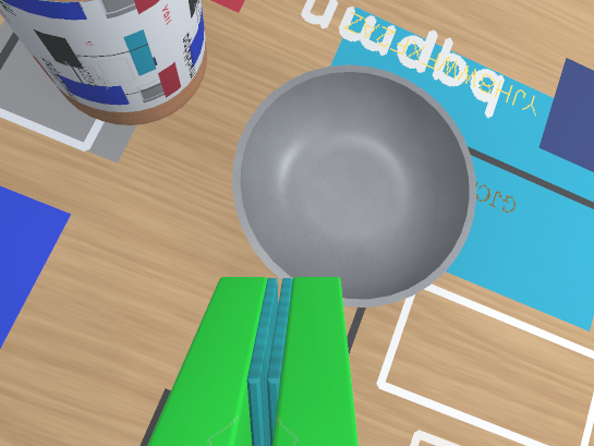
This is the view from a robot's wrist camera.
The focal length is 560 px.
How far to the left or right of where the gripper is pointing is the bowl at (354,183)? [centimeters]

That's 1.9 centimeters to the right.

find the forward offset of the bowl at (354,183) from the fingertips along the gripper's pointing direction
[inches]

Around 5.2 inches to go.

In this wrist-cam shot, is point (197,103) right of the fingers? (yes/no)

no

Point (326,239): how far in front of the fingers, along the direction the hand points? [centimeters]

Roughly 11.6 centimeters.

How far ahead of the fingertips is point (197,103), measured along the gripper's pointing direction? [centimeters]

That'd be 14.5 centimeters.

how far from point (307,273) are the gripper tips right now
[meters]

Roughly 0.108 meters.

